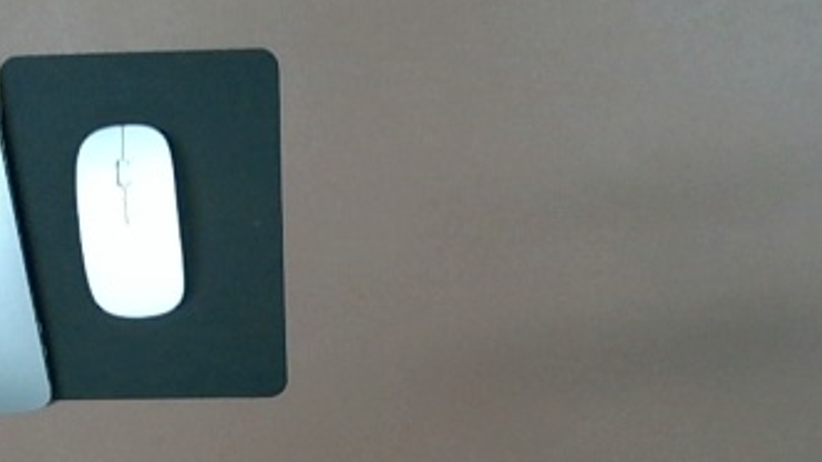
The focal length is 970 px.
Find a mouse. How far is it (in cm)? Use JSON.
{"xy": [130, 229], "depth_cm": 57.1}
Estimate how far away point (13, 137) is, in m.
0.570
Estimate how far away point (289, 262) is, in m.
0.582
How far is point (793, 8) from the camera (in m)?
0.545
